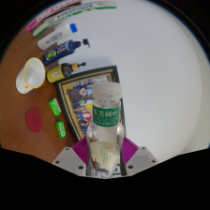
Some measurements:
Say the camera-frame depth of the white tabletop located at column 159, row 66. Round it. 43 centimetres.
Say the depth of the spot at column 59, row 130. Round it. 33 centimetres.
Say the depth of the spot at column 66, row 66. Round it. 29 centimetres.
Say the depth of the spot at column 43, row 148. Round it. 21 centimetres.
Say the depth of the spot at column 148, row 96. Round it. 50 centimetres.
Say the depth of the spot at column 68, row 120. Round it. 44 centimetres.
